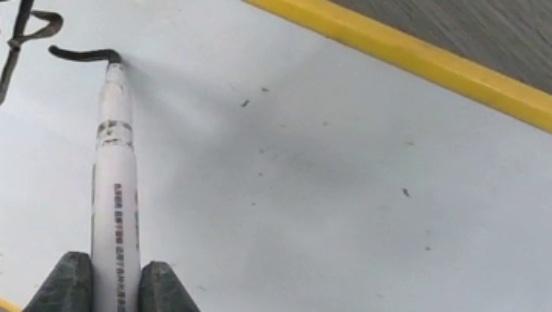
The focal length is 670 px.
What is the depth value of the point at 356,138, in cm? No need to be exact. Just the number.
17
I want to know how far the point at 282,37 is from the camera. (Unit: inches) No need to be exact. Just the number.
6
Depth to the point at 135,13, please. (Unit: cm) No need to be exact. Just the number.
16
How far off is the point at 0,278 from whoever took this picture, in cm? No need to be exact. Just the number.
28
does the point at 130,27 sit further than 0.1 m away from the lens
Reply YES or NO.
YES
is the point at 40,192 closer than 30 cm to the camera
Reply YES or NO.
YES
